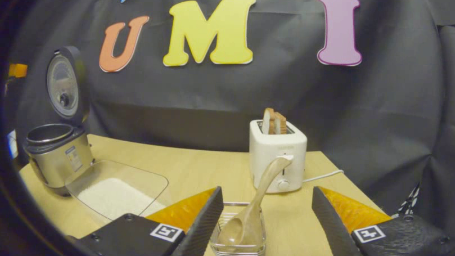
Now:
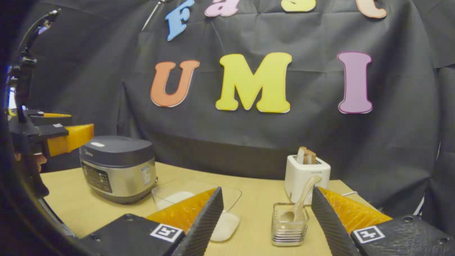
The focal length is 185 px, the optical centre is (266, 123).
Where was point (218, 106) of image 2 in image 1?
[166, 62]
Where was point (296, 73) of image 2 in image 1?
[261, 16]
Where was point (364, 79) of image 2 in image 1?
[350, 24]
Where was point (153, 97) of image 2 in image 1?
[101, 63]
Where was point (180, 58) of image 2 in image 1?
[131, 16]
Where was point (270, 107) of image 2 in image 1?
[227, 57]
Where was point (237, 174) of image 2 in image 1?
[192, 146]
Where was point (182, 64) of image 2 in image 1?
[131, 22]
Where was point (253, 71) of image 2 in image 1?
[207, 16]
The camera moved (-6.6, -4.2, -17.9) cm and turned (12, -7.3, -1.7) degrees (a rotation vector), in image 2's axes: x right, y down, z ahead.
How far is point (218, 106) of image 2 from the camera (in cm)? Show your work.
In image 1: (166, 62)
Lens distortion: too large to triangulate
Depth by eye: about 85.5 cm
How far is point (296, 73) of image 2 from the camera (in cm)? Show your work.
In image 1: (261, 16)
Lens distortion: too large to triangulate
Depth by eye: about 78.3 cm
